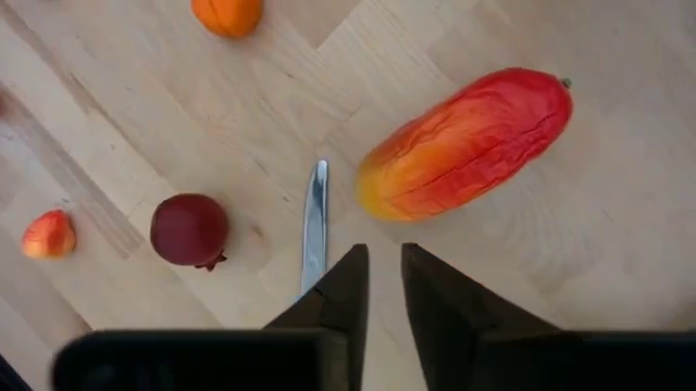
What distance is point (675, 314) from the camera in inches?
8.16

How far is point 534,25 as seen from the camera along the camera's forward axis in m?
0.20

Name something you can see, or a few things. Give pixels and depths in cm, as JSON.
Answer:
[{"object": "elongated red-yellow fruit", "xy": [465, 142], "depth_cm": 16.5}]

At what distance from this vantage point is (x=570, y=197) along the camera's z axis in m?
0.21

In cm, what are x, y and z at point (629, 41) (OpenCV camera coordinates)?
(15.6, -8.7, 19.4)

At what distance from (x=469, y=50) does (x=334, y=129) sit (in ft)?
0.31

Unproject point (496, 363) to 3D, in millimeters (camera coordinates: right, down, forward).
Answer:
(21, 24, 50)

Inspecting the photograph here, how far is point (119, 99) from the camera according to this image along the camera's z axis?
9.91 inches

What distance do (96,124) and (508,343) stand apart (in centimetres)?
30.7

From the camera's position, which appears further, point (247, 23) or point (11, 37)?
point (11, 37)

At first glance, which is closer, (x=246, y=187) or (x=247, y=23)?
(x=247, y=23)

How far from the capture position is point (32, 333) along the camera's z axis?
11.59 inches

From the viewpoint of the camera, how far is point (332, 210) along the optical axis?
0.774 feet

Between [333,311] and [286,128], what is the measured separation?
7.36 inches

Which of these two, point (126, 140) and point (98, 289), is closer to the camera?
point (126, 140)

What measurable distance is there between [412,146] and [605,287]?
0.15m

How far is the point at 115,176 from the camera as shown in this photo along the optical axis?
0.26m

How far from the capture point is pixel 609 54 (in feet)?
0.64
